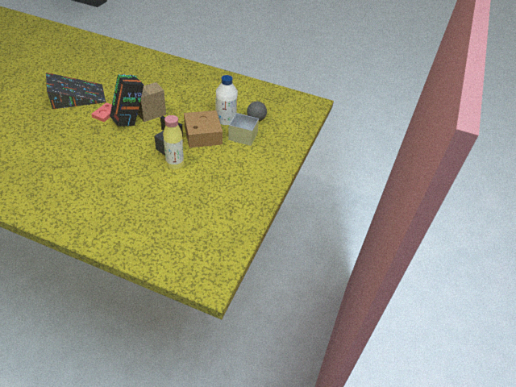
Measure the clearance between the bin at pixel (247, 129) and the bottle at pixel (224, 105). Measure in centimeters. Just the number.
1.9
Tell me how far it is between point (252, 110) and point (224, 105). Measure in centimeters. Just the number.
8.1
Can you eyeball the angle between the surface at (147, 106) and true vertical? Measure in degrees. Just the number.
0
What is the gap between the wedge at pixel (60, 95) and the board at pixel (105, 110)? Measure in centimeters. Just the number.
1.8
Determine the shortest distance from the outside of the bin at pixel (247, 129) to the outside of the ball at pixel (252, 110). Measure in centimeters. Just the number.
3.0
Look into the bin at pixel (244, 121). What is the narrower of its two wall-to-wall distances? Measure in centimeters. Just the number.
5.4
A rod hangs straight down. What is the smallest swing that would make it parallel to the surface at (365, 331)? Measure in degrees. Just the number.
0
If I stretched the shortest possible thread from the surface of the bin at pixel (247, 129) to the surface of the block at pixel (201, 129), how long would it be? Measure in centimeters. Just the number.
1.9
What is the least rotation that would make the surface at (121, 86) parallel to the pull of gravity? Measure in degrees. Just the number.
20
